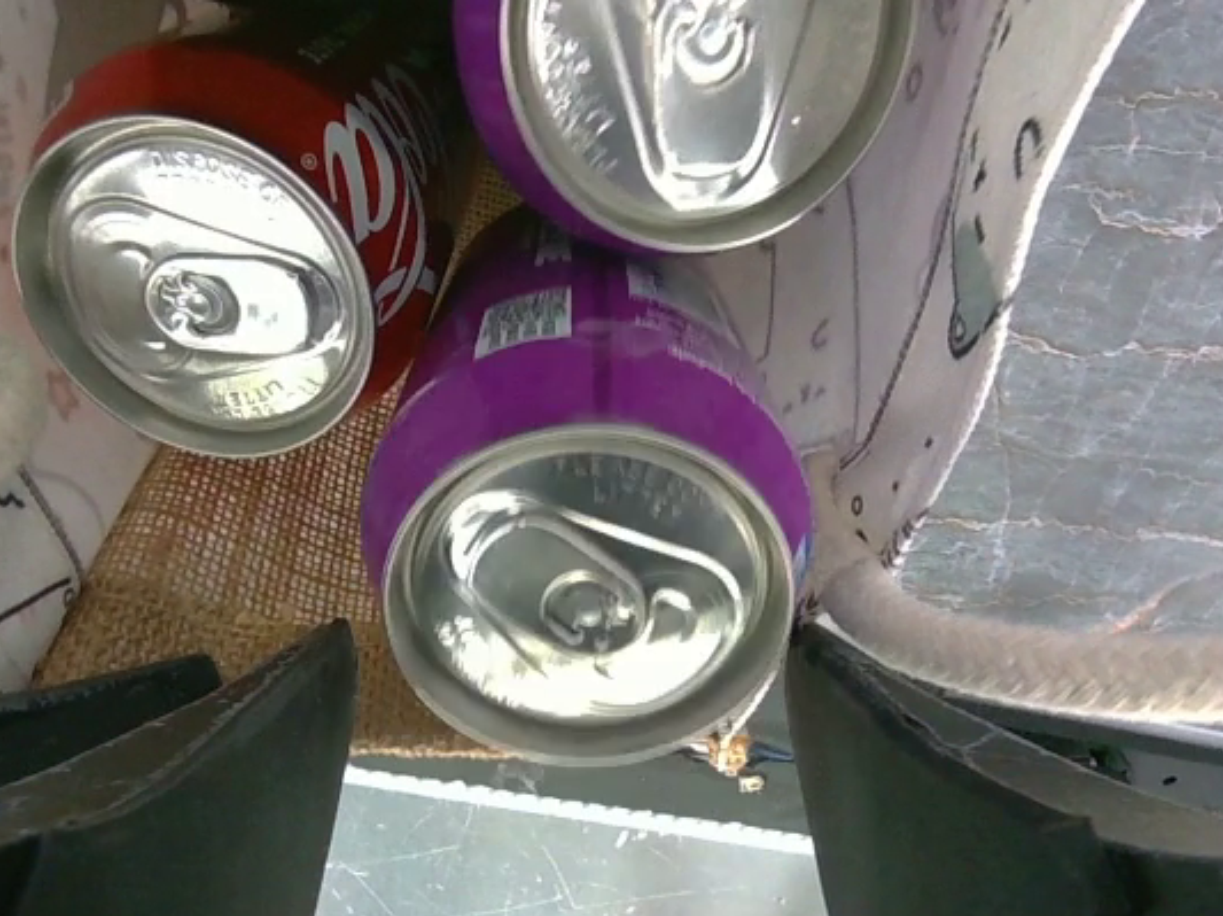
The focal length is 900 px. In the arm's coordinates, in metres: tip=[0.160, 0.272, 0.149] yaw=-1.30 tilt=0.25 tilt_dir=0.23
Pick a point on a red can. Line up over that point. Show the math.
Red can: at (191, 276)
Going straight down, the gripper lands at: (568, 655)
Error right in the picture ~ -0.054 m
Error up in the picture ~ 0.059 m
Picture right, in the arm's axes = (cos(yaw), sin(yaw)) = (cos(-1.30), sin(-1.30)) = (0.267, -0.964)
Picture up, in the arm's axes = (-sin(yaw), cos(yaw)) = (0.964, 0.267)
Move = error right * picture right + error up * picture up = -0.054 * (0.267, -0.964) + 0.059 * (0.964, 0.267) = (0.042, 0.068) m
Target = tip + move = (0.160, 0.272) + (0.042, 0.068) = (0.202, 0.340) m
Distance to move = sqrt(0.042**2 + 0.068**2) = 0.080 m
Lined up before moving (within 0.02 m)? 0.080 >= 0.02, so no
